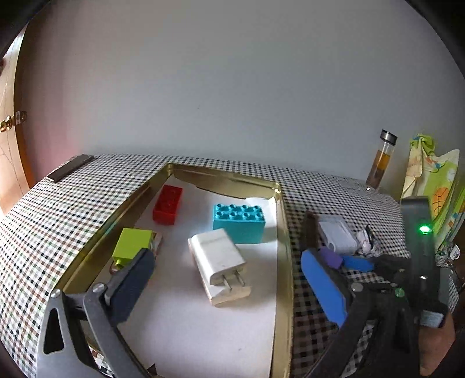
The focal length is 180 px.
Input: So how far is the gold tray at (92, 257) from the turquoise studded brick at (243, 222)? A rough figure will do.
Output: approx 17 centimetres
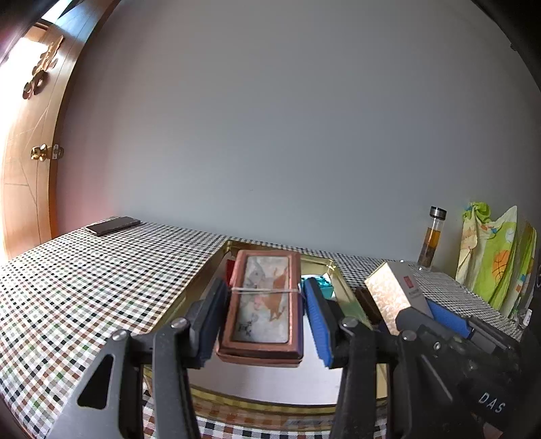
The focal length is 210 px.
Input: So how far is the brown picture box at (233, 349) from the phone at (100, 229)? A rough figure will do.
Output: approx 49 centimetres
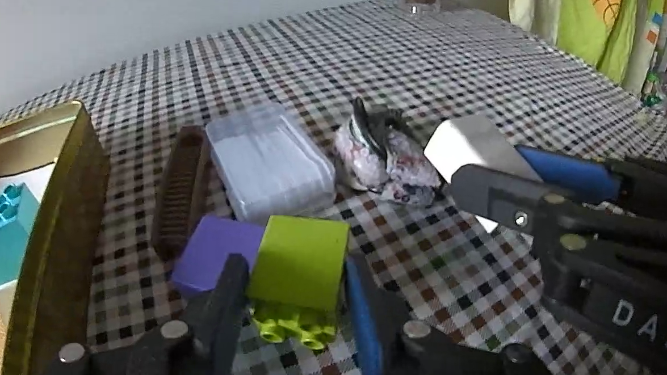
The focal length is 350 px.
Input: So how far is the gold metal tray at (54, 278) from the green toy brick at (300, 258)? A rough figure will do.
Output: approx 11 centimetres
